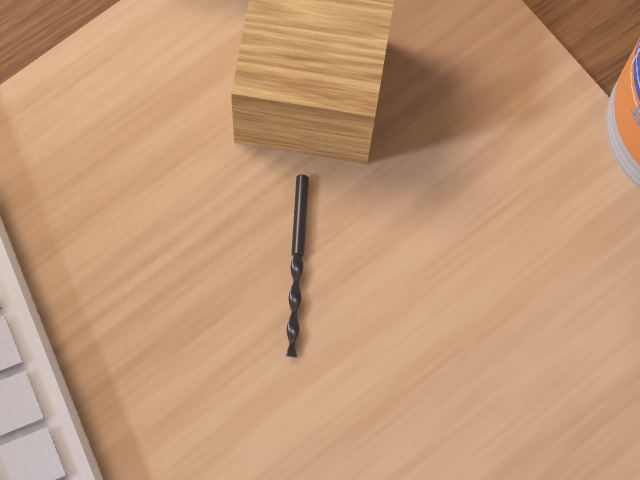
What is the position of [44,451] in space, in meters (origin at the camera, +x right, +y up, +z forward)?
(-0.084, -0.064, 0.509)

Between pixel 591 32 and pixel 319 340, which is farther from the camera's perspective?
pixel 591 32

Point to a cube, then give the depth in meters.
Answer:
(311, 76), 0.516 meters

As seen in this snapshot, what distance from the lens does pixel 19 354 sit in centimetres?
51.8

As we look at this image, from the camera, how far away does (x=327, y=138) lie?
538 millimetres

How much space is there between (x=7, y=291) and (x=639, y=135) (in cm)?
20.5

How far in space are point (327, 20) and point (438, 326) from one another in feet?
0.343

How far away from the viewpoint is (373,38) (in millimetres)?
520

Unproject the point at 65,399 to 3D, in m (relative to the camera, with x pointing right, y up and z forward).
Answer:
(-0.079, -0.049, 0.517)

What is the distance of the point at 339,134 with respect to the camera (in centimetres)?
53.3

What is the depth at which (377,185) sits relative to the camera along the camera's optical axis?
554 millimetres

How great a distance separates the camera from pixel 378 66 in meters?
0.518

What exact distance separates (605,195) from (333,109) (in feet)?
0.338

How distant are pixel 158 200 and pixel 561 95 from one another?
0.140m

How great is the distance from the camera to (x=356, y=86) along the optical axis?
51.6cm

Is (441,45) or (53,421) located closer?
(53,421)

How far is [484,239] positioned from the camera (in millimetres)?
550
